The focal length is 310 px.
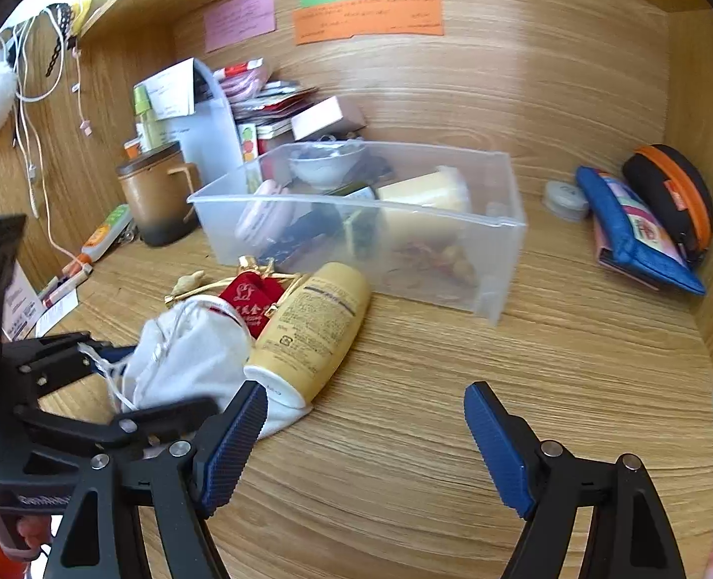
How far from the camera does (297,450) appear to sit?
138 mm

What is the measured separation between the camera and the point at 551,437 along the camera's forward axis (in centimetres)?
12.5

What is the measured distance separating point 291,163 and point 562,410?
1.211 feet

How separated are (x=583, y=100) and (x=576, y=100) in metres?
0.010

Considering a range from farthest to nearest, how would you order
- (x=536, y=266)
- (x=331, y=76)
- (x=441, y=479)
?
(x=331, y=76), (x=536, y=266), (x=441, y=479)

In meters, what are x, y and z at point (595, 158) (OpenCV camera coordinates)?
(0.312, -0.180, 0.285)

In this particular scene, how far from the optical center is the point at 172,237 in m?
0.322

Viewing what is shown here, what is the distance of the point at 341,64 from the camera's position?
13.48 inches

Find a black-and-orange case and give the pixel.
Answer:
(676,192)

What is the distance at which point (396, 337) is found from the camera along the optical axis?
7.56 inches

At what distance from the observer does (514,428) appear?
75mm

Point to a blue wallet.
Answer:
(636,231)

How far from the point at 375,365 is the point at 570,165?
0.369m

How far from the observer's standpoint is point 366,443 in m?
0.139

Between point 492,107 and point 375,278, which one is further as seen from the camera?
point 492,107

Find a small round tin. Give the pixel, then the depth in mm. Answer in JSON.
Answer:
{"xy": [565, 198], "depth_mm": 296}

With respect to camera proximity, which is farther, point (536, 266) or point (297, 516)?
point (536, 266)

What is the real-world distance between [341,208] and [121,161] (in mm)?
450

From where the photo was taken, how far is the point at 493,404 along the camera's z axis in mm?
88

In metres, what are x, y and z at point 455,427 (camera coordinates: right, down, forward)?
(0.051, 0.070, 0.140)
